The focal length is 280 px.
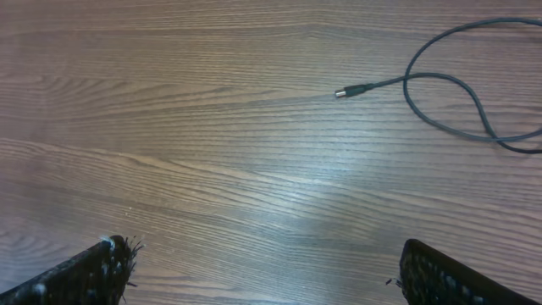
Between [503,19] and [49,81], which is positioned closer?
[503,19]

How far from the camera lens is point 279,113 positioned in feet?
1.286

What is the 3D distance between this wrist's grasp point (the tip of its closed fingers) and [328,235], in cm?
28.6

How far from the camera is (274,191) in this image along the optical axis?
0.381 meters

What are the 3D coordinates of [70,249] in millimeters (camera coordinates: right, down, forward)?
(-326, 162, 447)

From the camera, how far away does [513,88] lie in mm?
329

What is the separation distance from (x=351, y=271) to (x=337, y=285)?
26 mm

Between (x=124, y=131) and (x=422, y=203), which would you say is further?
(x=124, y=131)

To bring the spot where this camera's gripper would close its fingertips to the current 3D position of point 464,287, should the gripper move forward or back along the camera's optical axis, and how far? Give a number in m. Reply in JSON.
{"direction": "back", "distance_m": 0.029}

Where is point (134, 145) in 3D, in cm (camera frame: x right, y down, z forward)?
(-21.7, -0.9, 44.1)

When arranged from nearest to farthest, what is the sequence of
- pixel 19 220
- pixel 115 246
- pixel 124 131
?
pixel 115 246
pixel 124 131
pixel 19 220

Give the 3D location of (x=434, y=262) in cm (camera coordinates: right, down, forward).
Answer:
(4.7, 3.1, 7.7)

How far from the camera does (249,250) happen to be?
14.98 inches

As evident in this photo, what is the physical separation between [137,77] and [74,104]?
0.429ft

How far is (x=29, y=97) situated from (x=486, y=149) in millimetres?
735

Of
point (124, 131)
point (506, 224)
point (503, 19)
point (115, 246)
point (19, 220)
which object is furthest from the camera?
point (19, 220)

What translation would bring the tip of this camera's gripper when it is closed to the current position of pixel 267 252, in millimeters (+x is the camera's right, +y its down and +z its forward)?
(-2, 103, 280)

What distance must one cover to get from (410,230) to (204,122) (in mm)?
317

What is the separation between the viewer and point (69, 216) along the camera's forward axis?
0.455 meters

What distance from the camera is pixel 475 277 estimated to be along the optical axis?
0.066 metres

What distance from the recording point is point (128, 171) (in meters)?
0.438

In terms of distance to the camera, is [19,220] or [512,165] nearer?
[512,165]

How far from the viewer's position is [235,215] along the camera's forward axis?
39.1cm

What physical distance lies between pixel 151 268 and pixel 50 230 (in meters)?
0.203

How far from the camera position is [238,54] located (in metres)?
0.416

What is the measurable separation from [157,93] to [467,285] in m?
0.457

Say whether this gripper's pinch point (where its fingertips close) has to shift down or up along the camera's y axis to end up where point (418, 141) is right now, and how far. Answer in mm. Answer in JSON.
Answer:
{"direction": "up", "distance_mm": 48}
